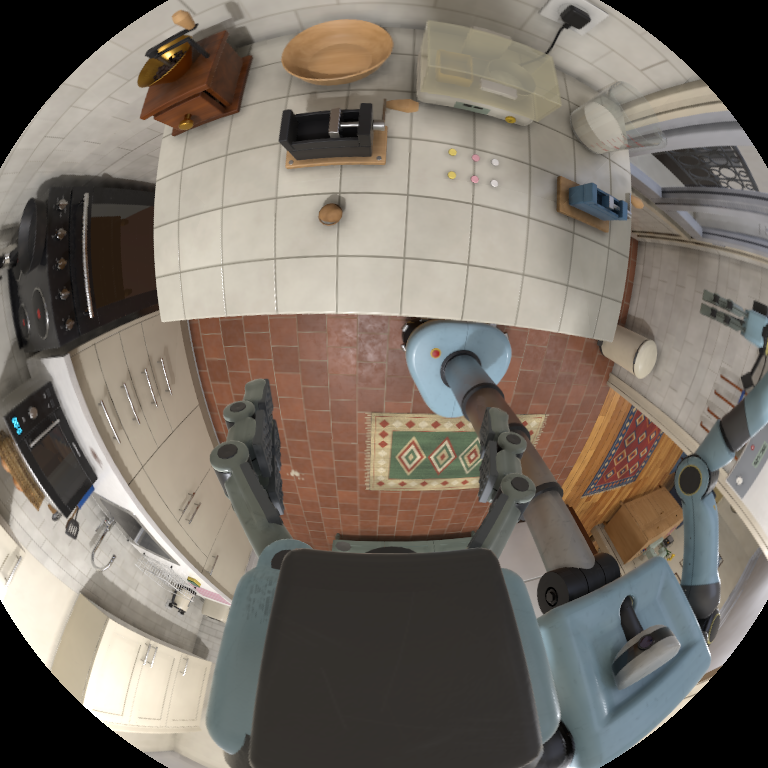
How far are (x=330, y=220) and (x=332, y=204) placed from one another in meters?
0.02

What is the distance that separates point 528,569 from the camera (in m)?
1.66

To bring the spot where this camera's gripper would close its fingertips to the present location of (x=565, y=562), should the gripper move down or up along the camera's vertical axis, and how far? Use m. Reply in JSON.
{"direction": "down", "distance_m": 0.303}

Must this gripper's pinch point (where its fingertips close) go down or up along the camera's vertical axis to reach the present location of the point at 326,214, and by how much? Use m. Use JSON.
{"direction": "up", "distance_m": 0.252}

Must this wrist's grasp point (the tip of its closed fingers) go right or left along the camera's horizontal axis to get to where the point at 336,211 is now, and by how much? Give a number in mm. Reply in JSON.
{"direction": "left", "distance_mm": 62}

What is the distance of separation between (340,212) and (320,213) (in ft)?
0.09

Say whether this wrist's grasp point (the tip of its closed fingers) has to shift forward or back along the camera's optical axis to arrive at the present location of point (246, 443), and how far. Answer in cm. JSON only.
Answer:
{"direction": "back", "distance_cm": 5.9}

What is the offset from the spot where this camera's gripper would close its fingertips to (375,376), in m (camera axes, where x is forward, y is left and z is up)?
(1.311, 0.044, 0.060)

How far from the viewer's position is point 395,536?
2.19m

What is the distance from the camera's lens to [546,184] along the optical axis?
0.30 m

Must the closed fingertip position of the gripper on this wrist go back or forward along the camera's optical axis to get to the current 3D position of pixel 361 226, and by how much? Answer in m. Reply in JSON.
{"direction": "forward", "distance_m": 0.197}

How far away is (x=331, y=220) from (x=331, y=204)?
0.02m

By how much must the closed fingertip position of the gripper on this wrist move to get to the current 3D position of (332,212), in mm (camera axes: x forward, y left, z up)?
(162, 68, 253)

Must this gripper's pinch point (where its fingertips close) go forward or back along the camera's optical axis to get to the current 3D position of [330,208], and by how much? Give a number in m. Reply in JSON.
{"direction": "forward", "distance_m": 0.161}

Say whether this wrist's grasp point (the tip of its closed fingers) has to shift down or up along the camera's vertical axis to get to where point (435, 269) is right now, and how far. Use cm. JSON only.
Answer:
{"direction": "up", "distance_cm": 19.3}

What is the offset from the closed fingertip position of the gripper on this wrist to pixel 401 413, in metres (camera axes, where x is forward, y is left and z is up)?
(1.417, -0.106, -0.156)

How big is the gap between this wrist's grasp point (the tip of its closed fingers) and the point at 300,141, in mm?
344

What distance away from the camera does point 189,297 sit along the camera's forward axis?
374 millimetres

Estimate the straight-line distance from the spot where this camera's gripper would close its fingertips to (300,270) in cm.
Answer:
32.2

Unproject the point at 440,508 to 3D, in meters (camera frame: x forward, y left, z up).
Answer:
(2.004, -0.468, -1.032)
